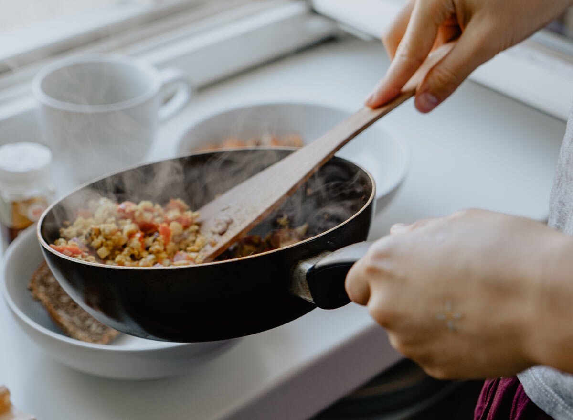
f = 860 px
1. What depth does the camera see the wooden spatula at (cm)? A rough figure will do. Tell me briefly.
It's about 62 cm away.
2. Please tell me whether the frying pan seen at column 220, row 280 or the white mug is farther from the camera. Tell me briefly.
The white mug, by depth.
3. Does the white mug stretch wider than 30 cm? (Y/N)
N
4. Give the depth of the bread slice seen at column 68, row 309 relative to the camera. Answer in cm. A rough figure will do. Tell me briefly.
That's 65 cm.
5. Tell me how long the white ceramic bowl seen at column 309, row 128 is, end to end. Answer in cm. A rough figure will do. Tell me briefly.
It comes to about 21 cm.
